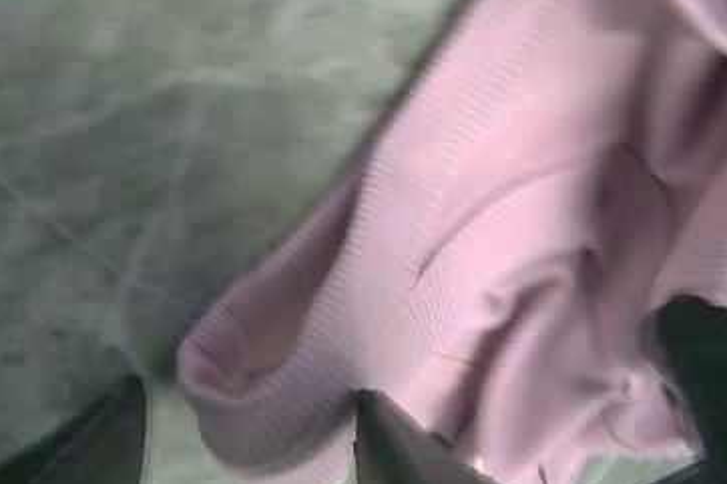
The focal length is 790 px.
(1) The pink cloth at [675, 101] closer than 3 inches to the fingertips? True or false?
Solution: False.
